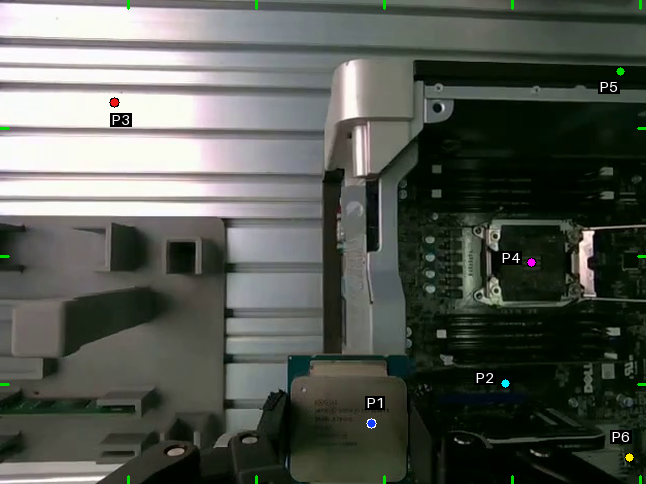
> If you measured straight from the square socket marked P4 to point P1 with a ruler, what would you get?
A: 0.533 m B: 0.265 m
B
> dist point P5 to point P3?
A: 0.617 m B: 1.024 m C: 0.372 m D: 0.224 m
C
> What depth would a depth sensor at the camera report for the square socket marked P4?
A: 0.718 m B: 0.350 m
B
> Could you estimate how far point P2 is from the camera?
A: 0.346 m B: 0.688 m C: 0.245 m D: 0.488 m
A
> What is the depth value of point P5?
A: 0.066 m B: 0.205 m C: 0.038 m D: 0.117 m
B
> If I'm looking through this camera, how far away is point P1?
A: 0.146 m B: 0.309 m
A
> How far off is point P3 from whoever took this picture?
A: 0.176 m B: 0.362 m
B
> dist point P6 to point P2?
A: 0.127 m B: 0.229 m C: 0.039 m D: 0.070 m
A
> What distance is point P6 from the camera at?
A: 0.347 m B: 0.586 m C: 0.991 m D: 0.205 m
A
